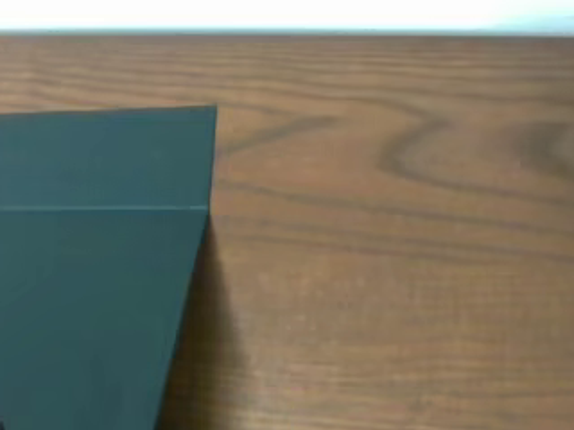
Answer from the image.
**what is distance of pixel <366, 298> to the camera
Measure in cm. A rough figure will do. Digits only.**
37

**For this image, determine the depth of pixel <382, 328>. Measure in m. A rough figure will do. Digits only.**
0.36

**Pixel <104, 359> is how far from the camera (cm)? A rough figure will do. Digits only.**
33

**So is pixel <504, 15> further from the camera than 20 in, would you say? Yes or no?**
No

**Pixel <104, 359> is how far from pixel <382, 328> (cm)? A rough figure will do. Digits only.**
17

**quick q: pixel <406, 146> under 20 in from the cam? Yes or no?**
Yes

